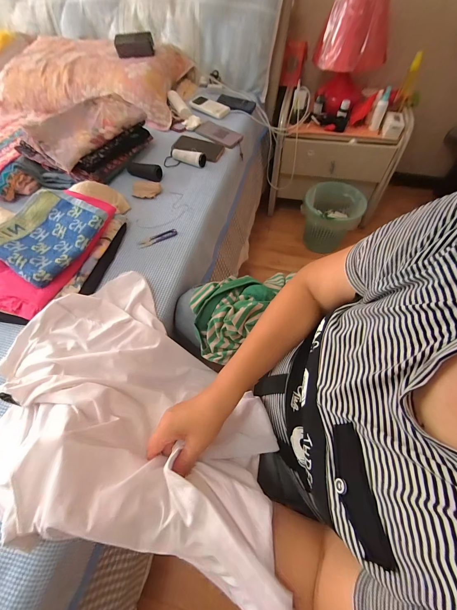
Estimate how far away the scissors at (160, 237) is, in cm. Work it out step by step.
Edge pixels: (139, 245), (177, 231)
Real size parallel to the image plane ≈ 10.1 cm
Size in the image = √((177 − 139)² + (245 − 231)²) = 40 px
Focal length ≈ 260 px
Depth = focal length × real size ÷ size in the image = 260 × 10.1 ÷ 40 = 65.7 cm
